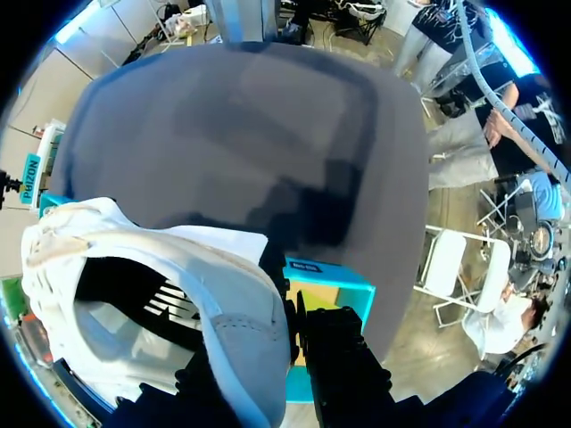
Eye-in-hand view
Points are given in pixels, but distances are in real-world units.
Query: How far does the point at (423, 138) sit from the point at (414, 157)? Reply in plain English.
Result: A straight line from the point at (414, 157) to the point at (423, 138) would be 0.096 m long.
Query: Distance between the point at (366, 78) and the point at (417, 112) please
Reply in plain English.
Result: The distance of the point at (366, 78) from the point at (417, 112) is about 0.206 m.
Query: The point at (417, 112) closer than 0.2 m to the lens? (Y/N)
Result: N
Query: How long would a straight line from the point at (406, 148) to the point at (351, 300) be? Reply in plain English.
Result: The point at (351, 300) lies at a distance from the point at (406, 148) of about 0.427 m.
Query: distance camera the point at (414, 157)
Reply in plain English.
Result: From the look of it, the point at (414, 157) is 0.424 m from the camera.
